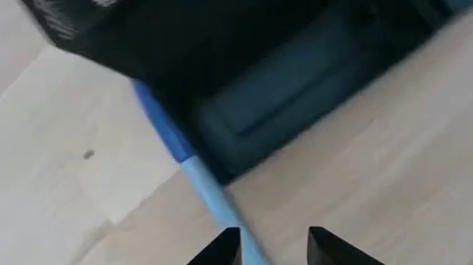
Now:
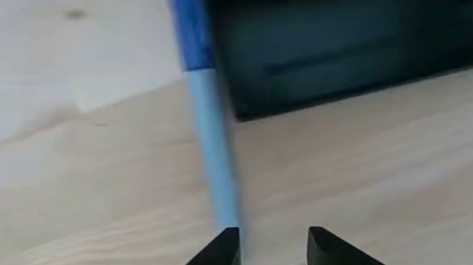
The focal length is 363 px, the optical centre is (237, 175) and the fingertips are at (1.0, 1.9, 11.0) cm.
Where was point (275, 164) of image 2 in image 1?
[274, 203]
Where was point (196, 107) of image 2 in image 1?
[197, 185]
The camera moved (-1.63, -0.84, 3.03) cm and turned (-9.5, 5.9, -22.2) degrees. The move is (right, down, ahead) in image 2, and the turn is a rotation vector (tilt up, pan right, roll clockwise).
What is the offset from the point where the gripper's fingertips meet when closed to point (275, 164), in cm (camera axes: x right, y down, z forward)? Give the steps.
In image 1: (274, 203)
Lens distortion: small
Without the rotation = (274, 203) rotated by (9.5, -5.9, 22.2) degrees = (236, 149)
Disparity in x = 236 − 275 = -39 px
Pixels from centre = 236 − 237 = -1 px
Depth = (focal length × move right − pixels from centre × move ahead) / disparity = (363 × (-1.63) − (-1) × 3.03) / (-39) = (-591.69 − (-3.03)) / (-39) = -588.66 / (-39) = 15.1 cm
Right of the camera = (x − centre x) × depth / focal length = (275 − 237) × 15.1 / 363 = 1.6 cm
Down from the camera = (y − centre y) × depth / focal length = (164 − 175) × 15.1 / 363 = -0.5 cm
Offset = (right, down, depth) − fingertips = (1.6, -0.5, 15.1) − (1.0, 1.9, 11.0) = (0.6, -2.4, 4.1) cm
Between the fingers? no
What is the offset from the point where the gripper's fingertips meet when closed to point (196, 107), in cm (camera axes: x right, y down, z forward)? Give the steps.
In image 1: (197, 185)
Lens distortion: small
Without the rotation = (197, 185) rotated by (9.5, -5.9, 22.2) degrees = (170, 102)
Disparity in x = 170 − 196 = -26 px
Pixels from centre = 170 − 237 = -67 px
Depth = (focal length × move right − pixels from centre × move ahead) / disparity = (363 × (-1.63) − (-67) × 3.03) / (-26) = (-591.69 − (-203.01)) / (-26) = -388.68 / (-26) = 14.9 cm
Right of the camera = (x − centre x) × depth / focal length = (196 − 237) × 14.9 / 363 = -1.7 cm
Down from the camera = (y − centre y) × depth / focal length = (107 − 175) × 14.9 / 363 = -2.8 cm
Offset = (right, down, depth) − fingertips = (-1.7, -2.8, 14.9) − (1.0, 1.9, 11.0) = (-2.7, -4.7, 3.9) cm
Between the fingers? no
